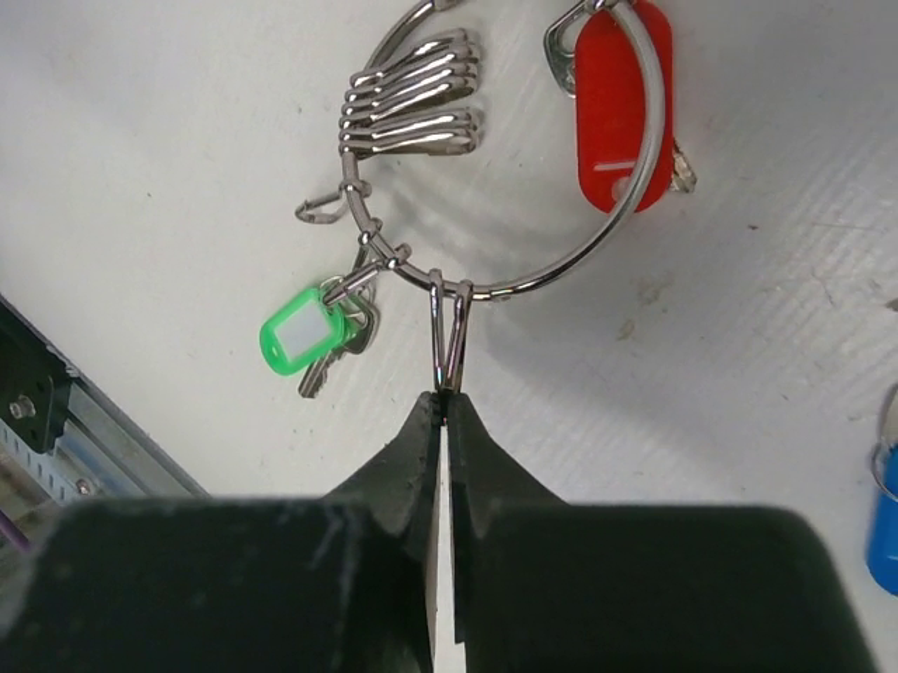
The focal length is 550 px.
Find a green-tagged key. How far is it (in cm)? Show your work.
Pixel: (306, 328)
Edges: (283, 308), (322, 357)
Size in the image = sqrt((322 - 283)^2 + (357 - 308)^2) = 63 px
Real size ≈ 2.4 cm
Depth = focal length * real size / size in the image = 550 * 2.4 / 63 = 21.0 cm
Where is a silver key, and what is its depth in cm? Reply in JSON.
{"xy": [316, 375], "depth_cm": 20.5}
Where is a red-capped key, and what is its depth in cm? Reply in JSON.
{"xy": [606, 66], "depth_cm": 12.7}
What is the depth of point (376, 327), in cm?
18.8
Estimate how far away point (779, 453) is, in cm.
14.4
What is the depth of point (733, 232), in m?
0.133
